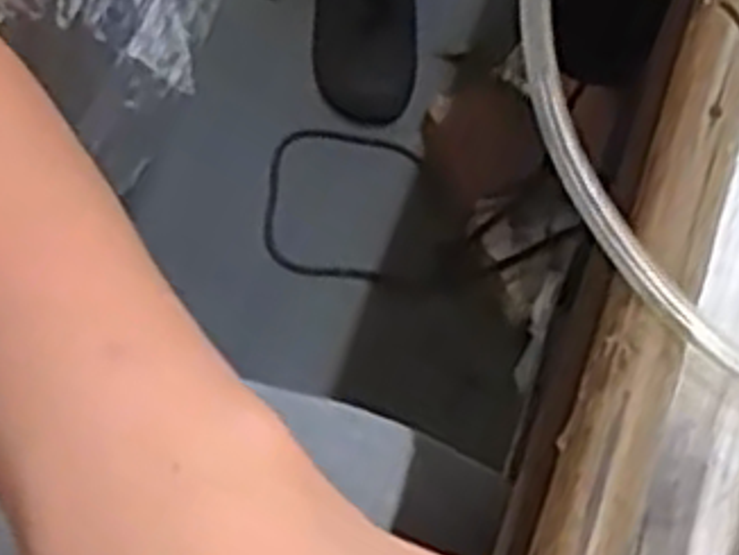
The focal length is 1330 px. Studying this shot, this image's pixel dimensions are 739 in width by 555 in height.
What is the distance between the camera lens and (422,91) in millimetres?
1190

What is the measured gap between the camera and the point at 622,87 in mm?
1099

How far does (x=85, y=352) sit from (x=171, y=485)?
0.113 ft

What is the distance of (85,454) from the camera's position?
0.224m

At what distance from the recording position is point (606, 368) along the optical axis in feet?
1.076

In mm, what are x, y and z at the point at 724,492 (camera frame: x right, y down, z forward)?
(86, 52, 321)

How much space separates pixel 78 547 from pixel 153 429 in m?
0.024

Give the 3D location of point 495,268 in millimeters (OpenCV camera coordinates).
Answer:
(102, -7, 1082)

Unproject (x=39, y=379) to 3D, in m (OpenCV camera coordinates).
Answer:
(-0.057, 0.018, 0.234)

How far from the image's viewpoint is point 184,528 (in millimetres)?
211

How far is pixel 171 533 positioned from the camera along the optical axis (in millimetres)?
211

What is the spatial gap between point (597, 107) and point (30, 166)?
85.5cm

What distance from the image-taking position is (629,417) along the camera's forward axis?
0.320 metres

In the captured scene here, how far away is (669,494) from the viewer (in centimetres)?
31.6

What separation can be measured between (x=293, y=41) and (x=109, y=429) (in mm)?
1046

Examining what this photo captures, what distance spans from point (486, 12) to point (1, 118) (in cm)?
134.1

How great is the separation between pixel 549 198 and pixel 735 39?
75.2cm

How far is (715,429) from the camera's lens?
328 millimetres
